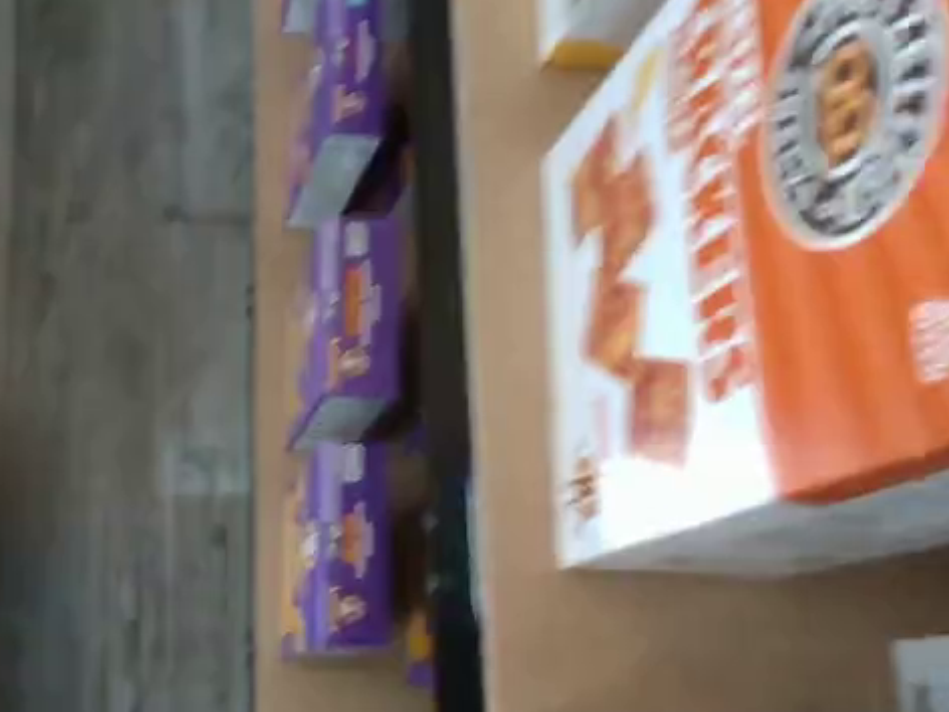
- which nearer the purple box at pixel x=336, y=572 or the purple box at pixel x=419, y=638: the purple box at pixel x=336, y=572
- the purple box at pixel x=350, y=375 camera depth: 33.6 inches
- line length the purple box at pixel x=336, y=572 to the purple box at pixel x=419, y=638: 6.8 inches
